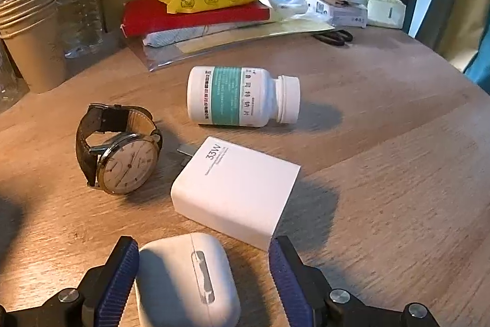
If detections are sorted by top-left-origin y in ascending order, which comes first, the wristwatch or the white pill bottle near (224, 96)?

The white pill bottle.

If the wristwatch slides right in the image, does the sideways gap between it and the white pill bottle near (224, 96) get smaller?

Yes.

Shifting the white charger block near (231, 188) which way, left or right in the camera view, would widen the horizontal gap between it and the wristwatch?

Right.

